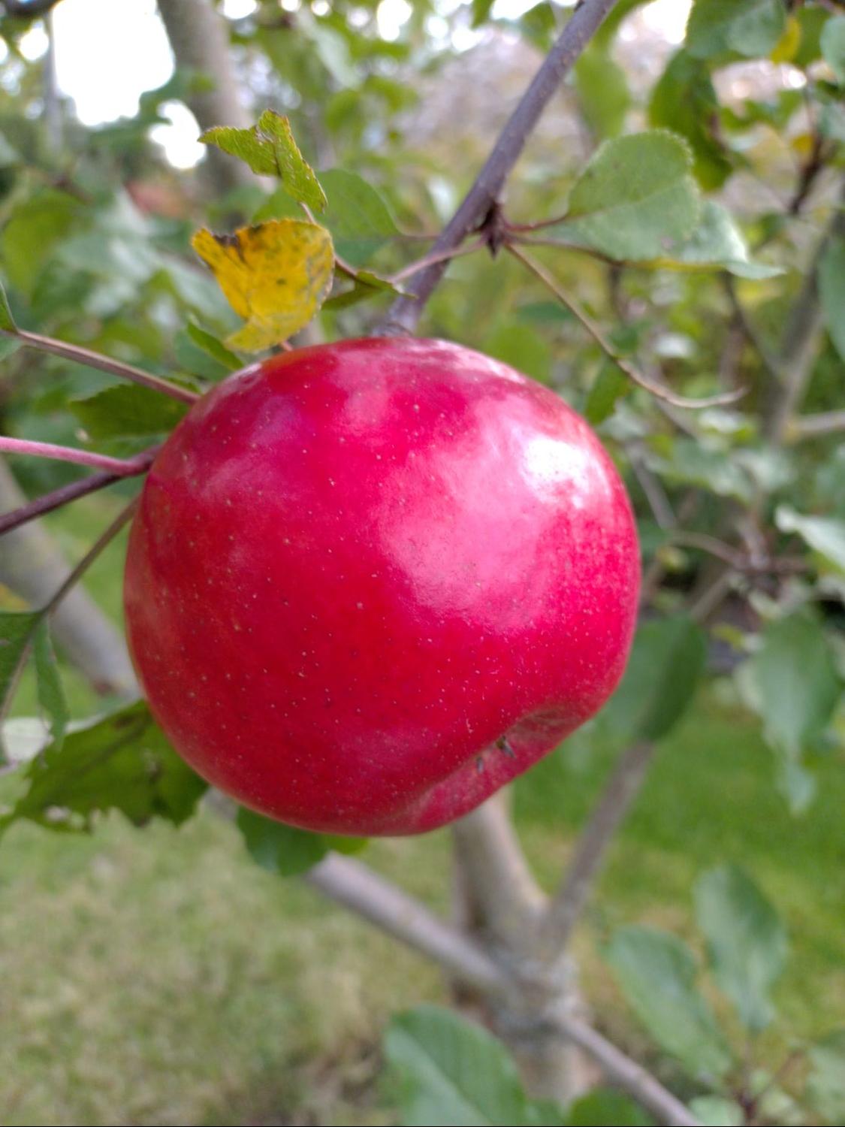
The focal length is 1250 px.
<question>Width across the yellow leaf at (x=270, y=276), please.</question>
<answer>2 centimeters</answer>
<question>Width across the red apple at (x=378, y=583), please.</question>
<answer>8 centimeters</answer>
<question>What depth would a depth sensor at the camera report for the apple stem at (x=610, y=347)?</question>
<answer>25 centimeters</answer>
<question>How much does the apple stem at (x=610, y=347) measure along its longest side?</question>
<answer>5 centimeters</answer>
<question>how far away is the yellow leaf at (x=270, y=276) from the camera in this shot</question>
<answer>19 centimeters</answer>
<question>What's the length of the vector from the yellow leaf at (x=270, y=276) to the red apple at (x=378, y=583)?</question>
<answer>5 centimeters</answer>
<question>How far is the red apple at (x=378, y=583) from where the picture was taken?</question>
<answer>19 centimeters</answer>
